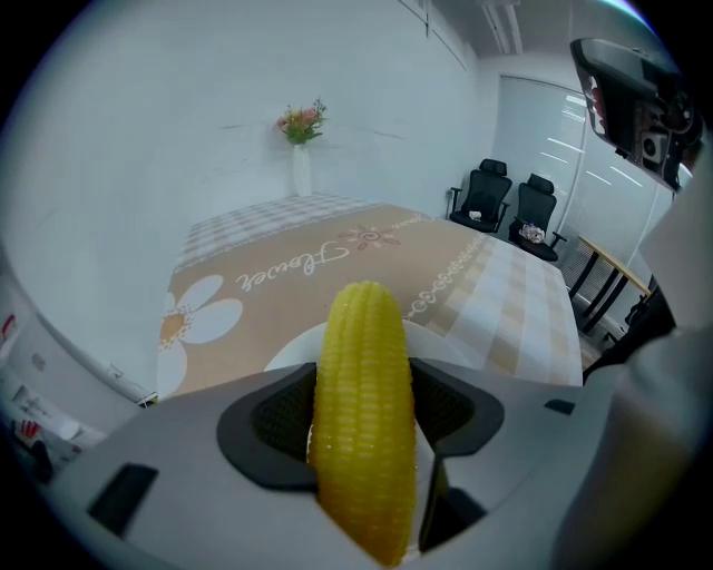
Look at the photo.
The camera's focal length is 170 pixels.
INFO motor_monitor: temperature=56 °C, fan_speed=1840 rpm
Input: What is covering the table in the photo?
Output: The table is covered with a tablecloth that has flowers, checks and lettering on it.
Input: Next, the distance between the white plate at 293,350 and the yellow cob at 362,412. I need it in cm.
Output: 8.2 cm.
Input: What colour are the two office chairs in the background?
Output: Black
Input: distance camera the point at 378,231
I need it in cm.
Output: 32.3 cm.
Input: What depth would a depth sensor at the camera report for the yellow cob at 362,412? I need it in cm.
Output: 6.2 cm.
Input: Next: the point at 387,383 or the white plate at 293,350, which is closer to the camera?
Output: The point at 387,383.
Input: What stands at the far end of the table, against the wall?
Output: It is a white vase with flowers in it.
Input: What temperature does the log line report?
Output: The log line reports a temperature of 56 °C.
